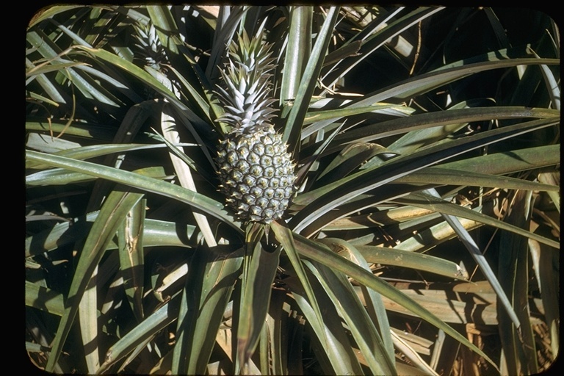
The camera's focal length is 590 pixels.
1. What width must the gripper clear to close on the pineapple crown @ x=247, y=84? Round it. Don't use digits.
Nine centimetres.
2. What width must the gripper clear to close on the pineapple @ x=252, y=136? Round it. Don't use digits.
Ten centimetres.
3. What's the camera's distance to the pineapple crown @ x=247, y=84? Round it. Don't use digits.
Ninety-seven centimetres.
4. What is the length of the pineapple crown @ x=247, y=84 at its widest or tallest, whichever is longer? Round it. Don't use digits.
Sixteen centimetres.
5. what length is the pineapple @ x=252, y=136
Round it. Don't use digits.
Thirty-one centimetres.
